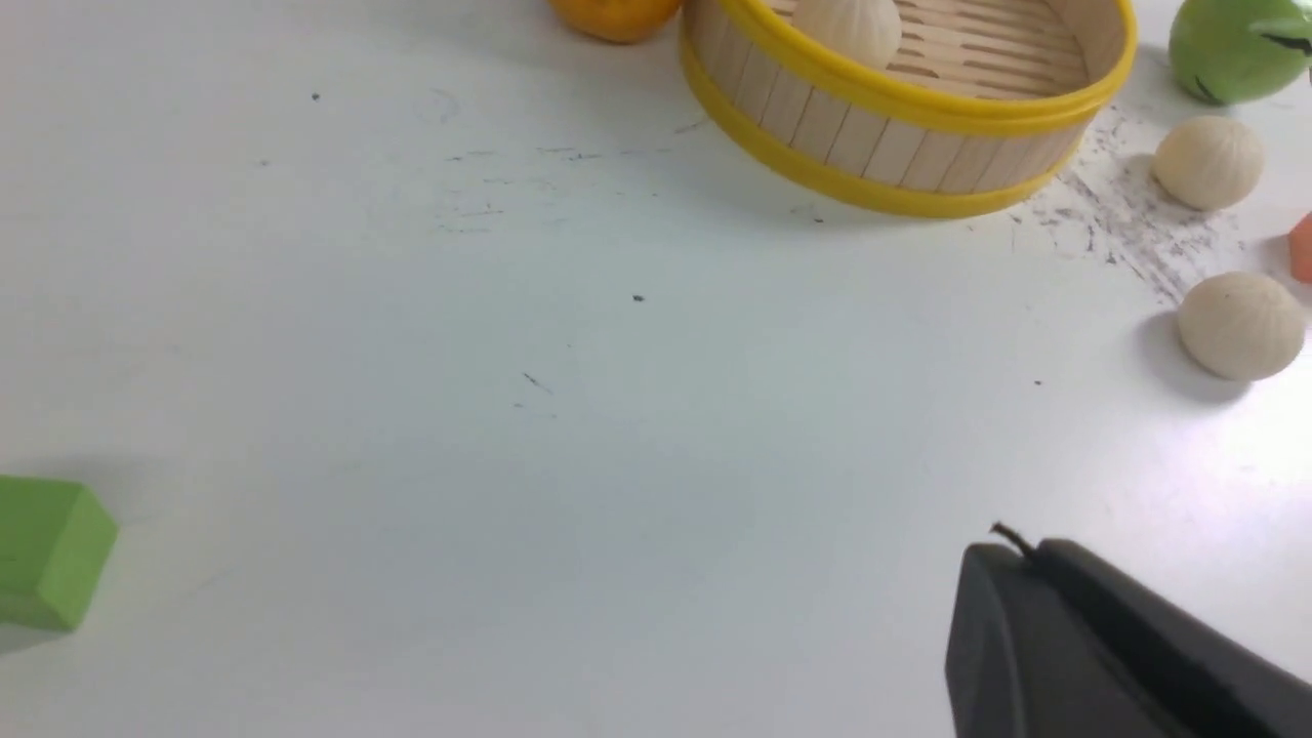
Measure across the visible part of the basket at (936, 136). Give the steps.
Physical size: about 18.0 cm
Opposite edges: (705, 108), (1099, 108)
Size in the image = 1099 - 705 = 394 px
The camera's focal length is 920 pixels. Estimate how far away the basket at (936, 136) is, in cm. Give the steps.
Distance = focal length * physical size / size in the image = 920 * 18.0 / 394 = 42.0 cm
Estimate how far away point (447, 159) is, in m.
0.41
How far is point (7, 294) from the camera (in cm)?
33.9
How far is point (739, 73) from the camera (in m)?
0.43
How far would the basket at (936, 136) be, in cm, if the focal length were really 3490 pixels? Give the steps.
Distance = focal length * physical size / size in the image = 3490 * 18.0 / 394 = 159.4 cm
